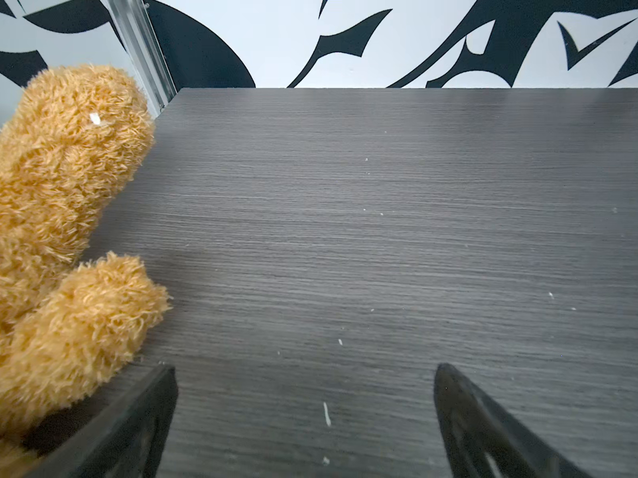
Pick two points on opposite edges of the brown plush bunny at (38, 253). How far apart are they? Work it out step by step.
Real size ≈ 16.9 cm
Opposite edges: (38, 75), (38, 423)
Size in pixels = 423 - 75 = 348 px
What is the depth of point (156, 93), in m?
0.401
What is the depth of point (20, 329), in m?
0.116
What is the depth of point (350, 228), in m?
0.214
